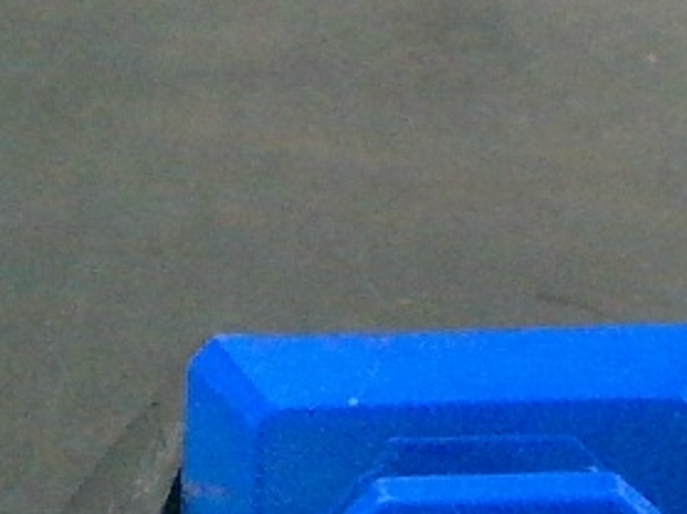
### The point at (x=236, y=473) vs the point at (x=18, y=458): is the first one nearer the camera? Return a boolean.
True

### Give the 3D distance separating the point at (x=236, y=473) and the point at (x=100, y=500). Give it in meters. Answer in a sentence.
Going straight from the point at (x=236, y=473) to the point at (x=100, y=500) covers 0.011m.

### What's the range from the camera to the point at (x=557, y=21)? Give it in meters. Answer in a sentence.
The range from the camera to the point at (x=557, y=21) is 0.679m.

### ok so the point at (x=100, y=500) and the point at (x=258, y=95), which one is further away from the camera in this shot
Answer in a sentence.
Of the point at (x=100, y=500) and the point at (x=258, y=95), the one sitting further away is the point at (x=258, y=95).

### the depth at the point at (x=344, y=159)? Give it in meters. Answer in a sentence.
The depth of the point at (x=344, y=159) is 0.547m.

### What's the distance between the point at (x=18, y=458) and the point at (x=344, y=159)? Give it in meters. Answer in a sentence.
Measured point to point, the point at (x=18, y=458) and the point at (x=344, y=159) are 0.236m apart.

### If you stretched a string from the point at (x=228, y=211) straight to the point at (x=557, y=21), how long would it be? Give it in meters. Answer in a sentence.
A string stretched from the point at (x=228, y=211) to the point at (x=557, y=21) would measure 0.301m.

